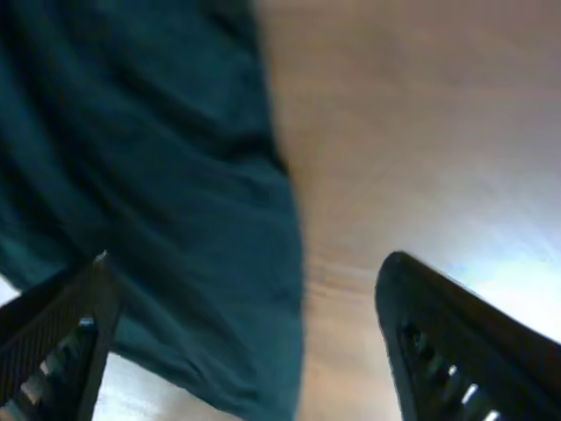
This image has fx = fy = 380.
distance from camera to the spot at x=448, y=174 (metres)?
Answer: 0.219 m
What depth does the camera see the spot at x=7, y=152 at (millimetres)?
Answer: 298 mm
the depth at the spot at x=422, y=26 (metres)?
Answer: 0.199 m
